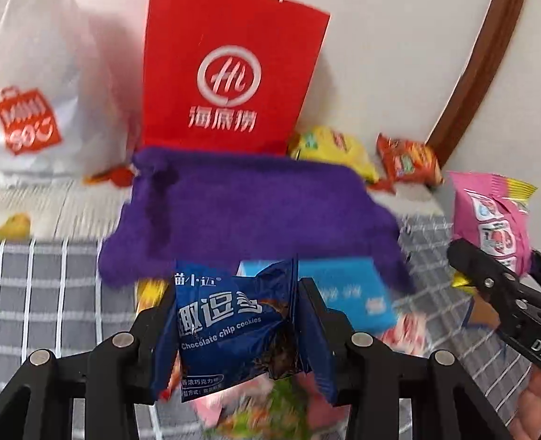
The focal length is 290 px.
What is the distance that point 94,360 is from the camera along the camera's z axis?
61mm

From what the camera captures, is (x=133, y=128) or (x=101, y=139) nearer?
(x=101, y=139)

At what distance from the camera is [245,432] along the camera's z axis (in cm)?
18.5

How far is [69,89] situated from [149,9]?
0.433ft

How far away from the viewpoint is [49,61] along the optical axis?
0.206 meters

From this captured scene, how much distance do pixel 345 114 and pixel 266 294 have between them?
540 mm

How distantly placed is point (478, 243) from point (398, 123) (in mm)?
565

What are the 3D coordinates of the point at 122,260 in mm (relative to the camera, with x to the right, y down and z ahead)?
(-145, 41, 257)

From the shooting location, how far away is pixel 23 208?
28.8 centimetres

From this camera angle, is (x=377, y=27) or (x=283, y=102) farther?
(x=377, y=27)

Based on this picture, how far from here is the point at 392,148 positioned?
23.26 inches

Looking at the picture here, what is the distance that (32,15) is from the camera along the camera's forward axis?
15.4 centimetres

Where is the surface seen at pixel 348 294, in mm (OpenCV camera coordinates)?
(78, 72, 272)

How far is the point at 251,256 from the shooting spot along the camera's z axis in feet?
1.124

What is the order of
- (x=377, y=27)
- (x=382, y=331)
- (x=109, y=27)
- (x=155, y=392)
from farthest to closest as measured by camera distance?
(x=377, y=27) > (x=109, y=27) > (x=382, y=331) > (x=155, y=392)

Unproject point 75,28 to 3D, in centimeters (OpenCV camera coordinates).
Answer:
(-21.2, -21.5, 21.5)

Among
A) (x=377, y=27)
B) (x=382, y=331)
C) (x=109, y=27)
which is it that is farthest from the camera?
(x=377, y=27)

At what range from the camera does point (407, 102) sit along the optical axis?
57.4cm

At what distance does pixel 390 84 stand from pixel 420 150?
18.3 cm

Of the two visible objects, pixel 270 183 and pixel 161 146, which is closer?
pixel 161 146

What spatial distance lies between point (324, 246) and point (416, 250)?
177 millimetres

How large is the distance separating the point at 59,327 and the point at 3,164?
0.253 meters

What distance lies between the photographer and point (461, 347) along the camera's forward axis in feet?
1.043
